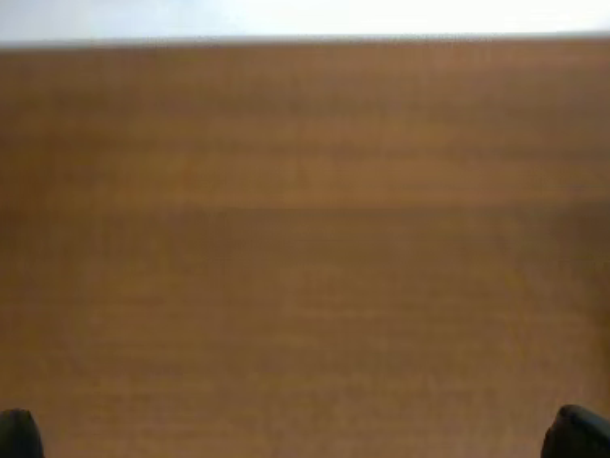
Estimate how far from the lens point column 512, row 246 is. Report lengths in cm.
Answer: 36.1 cm
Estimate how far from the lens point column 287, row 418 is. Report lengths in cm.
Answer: 31.6 cm
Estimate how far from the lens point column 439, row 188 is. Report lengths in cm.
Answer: 38.1 cm
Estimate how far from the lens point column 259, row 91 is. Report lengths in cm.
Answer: 41.7 cm
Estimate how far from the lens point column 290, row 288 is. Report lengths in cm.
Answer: 35.0 cm
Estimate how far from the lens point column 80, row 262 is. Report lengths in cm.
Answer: 36.0 cm
